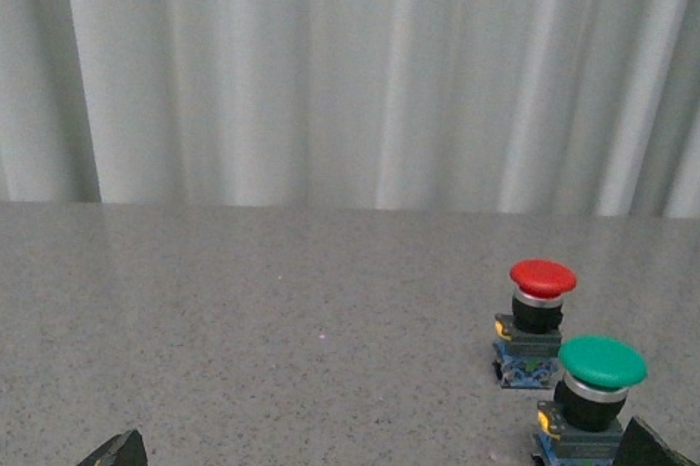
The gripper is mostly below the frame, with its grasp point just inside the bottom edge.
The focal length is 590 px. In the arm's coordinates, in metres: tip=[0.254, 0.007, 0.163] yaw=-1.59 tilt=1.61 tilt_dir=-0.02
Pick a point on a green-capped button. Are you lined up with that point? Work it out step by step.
Green-capped button: pixel (589, 428)
Where the gripper would land if lowered vertically: below the image
Error right in the image: about 0.121 m
Error up in the image: about 0.141 m
Image right, in the arm's axes = (cos(yaw), sin(yaw)) = (cos(-1.59), sin(-1.59)) = (-0.019, -1.000)
Image up, in the arm's axes = (-sin(yaw), cos(yaw)) = (1.000, -0.019)
Move = error right * image right + error up * image up = 0.121 * (-0.019, -1.000) + 0.141 * (1.000, -0.019) = (0.139, -0.124) m
Goal = tip + move = (0.254, 0.007) + (0.139, -0.124) = (0.393, -0.117) m
Distance to move = sqrt(0.139^2 + (-0.124)^2) = 0.186 m
Lined up (within 0.02 m)? 0.186 >= 0.02, so no
